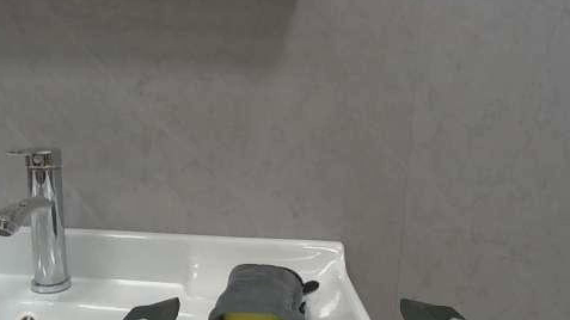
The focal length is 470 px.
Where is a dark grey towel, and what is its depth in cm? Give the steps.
Pixel: (267, 289)
Endpoints: (220, 296), (303, 316)
Size in pixels = sqrt((303 - 220)^2 + (316 - 296)^2) = 85 px
Real size ≈ 9.5 cm
Distance = focal length * real size / size in pixels = 470 * 9.5 / 85 = 52.5 cm
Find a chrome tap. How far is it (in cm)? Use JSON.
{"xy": [43, 208], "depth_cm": 59.7}
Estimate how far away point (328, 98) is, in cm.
66.5
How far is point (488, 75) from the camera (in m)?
0.655
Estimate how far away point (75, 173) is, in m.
0.687
